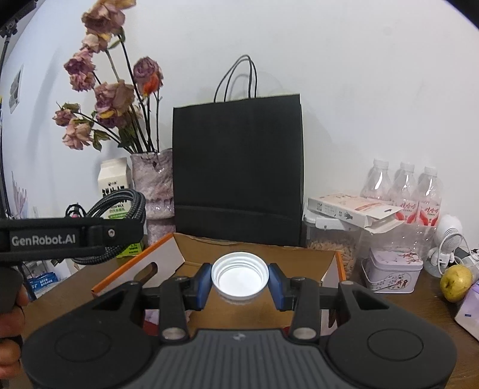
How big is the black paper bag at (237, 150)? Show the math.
Physical size ≈ 25.3 cm
Opposite edges: (237, 100), (239, 241)
Size in pixels = √((239 - 237)² + (241 - 100)²) = 141 px
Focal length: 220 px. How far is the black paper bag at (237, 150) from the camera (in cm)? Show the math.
Distance from the camera = focal length × physical size / size in pixels = 220 × 25.3 / 141 = 39.5 cm
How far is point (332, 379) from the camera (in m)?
0.04
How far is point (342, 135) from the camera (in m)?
0.40
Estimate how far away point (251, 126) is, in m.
0.35
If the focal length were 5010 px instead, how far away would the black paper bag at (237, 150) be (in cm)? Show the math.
Distance from the camera = focal length × physical size / size in pixels = 5010 × 25.3 / 141 = 899.0 cm
